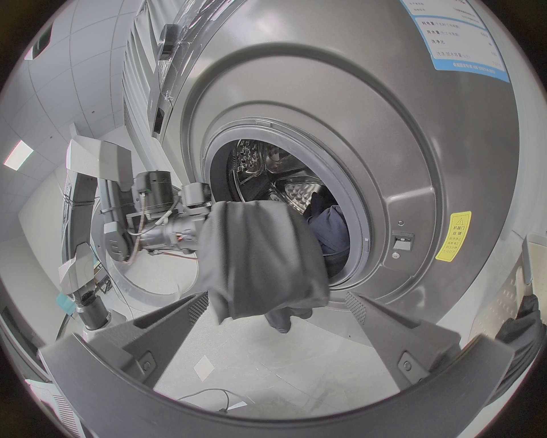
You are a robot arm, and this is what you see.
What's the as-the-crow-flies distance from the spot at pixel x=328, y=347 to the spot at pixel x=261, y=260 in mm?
Straight line: 490 mm.
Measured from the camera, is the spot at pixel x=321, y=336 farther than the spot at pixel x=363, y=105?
yes
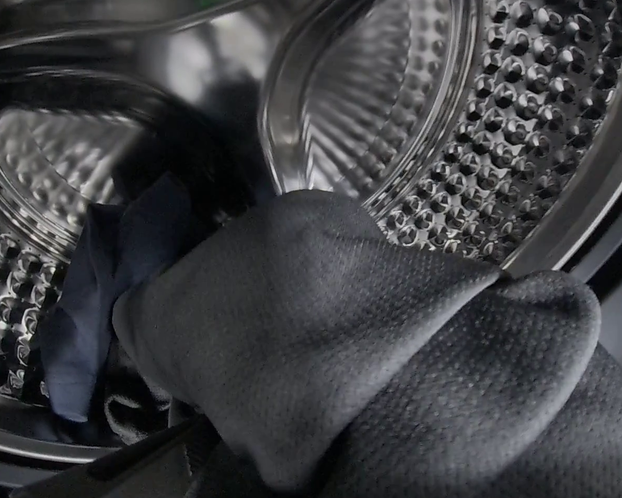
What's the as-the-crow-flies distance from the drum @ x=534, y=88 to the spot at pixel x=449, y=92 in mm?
Straight line: 112 mm.
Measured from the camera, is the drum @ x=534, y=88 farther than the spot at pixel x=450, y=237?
no
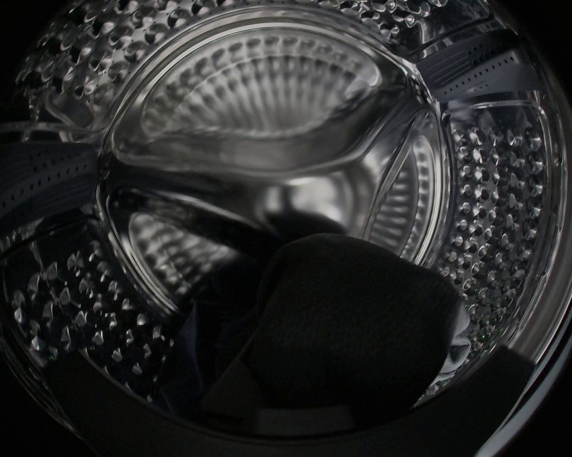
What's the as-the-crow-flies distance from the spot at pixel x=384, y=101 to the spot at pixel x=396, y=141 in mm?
Straight line: 50 mm.
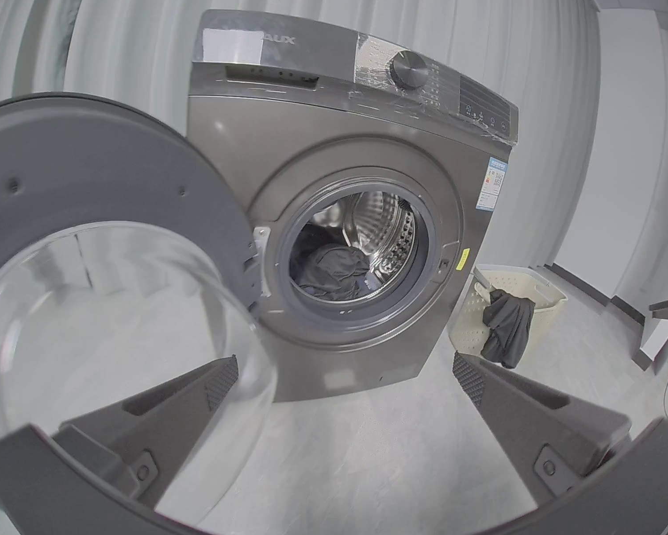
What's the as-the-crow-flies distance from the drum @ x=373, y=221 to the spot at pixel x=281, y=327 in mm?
Straight line: 425 mm.
